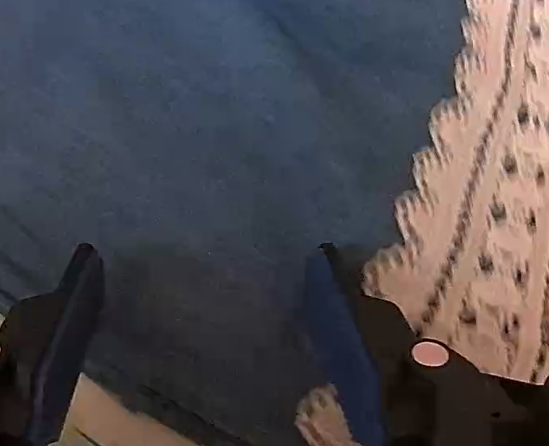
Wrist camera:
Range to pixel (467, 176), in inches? 6.2
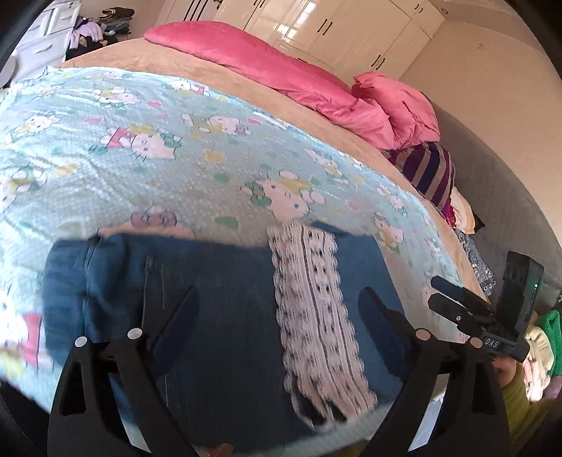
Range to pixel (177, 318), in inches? 3.0
